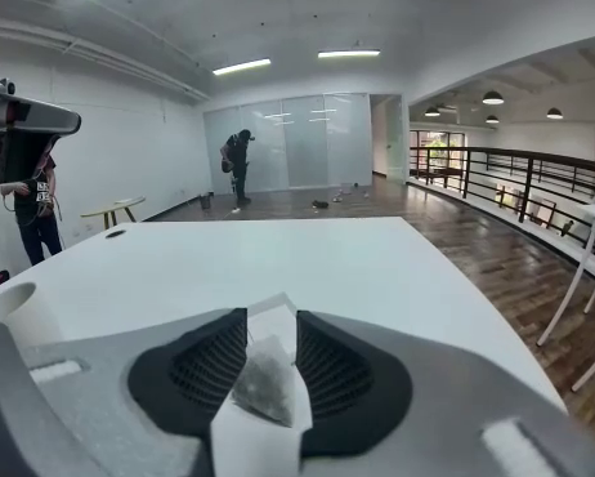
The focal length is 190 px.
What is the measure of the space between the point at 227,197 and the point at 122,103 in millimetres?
2762

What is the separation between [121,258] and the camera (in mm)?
294

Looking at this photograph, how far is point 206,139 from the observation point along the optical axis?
4132mm

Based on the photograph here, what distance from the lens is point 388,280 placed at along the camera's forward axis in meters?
0.240

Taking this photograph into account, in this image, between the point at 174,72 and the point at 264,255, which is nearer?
the point at 264,255

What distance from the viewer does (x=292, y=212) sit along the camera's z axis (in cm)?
291.4

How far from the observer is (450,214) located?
238.1 cm

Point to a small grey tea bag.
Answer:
(263, 386)

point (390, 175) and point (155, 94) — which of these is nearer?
point (155, 94)

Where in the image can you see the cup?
(14,308)

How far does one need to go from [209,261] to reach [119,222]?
3.169m

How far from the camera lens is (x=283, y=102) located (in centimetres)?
376.7

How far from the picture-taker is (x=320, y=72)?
3.456m

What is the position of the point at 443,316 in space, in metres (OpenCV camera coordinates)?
(0.151, 0.081, 0.176)

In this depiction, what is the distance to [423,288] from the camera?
220 mm

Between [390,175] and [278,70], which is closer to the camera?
[278,70]

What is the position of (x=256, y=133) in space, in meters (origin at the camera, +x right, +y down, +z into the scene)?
(-0.899, -2.417, 4.065)

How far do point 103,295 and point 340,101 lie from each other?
15.817 ft

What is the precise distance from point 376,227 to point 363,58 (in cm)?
499.6
